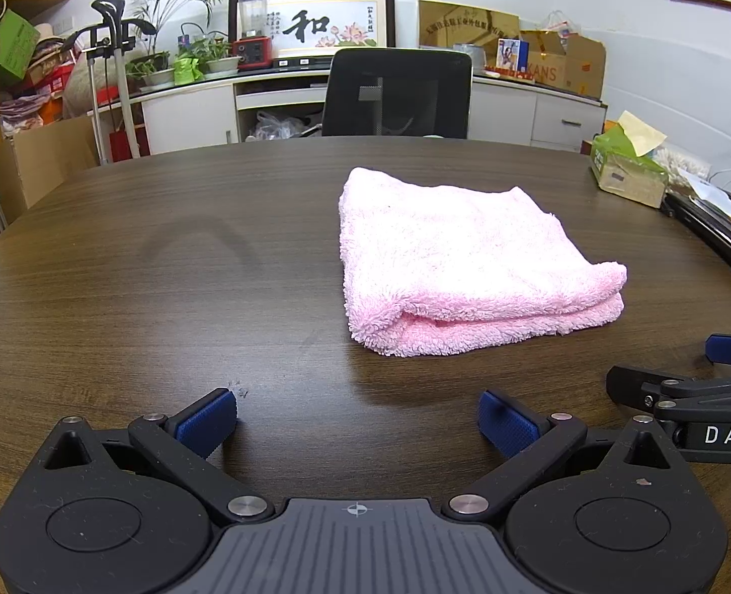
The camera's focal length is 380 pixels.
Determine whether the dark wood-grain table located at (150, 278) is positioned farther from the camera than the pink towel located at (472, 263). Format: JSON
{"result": true}
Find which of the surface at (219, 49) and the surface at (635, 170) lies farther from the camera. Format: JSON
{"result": "surface at (219, 49)"}
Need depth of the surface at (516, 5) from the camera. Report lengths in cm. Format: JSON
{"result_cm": 147}
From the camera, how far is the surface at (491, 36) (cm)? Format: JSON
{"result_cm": 157}
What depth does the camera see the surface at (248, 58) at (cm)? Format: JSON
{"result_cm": 142}
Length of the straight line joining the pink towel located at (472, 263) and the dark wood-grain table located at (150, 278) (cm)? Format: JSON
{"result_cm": 20}
